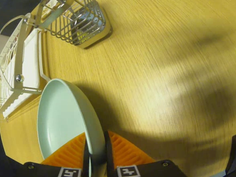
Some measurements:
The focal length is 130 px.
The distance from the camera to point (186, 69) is 126 millimetres.
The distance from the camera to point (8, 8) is 389 millimetres.
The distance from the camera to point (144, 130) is 138 millimetres.
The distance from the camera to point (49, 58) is 267 millimetres.
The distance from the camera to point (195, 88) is 118 millimetres.
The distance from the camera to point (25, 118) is 293 millimetres.
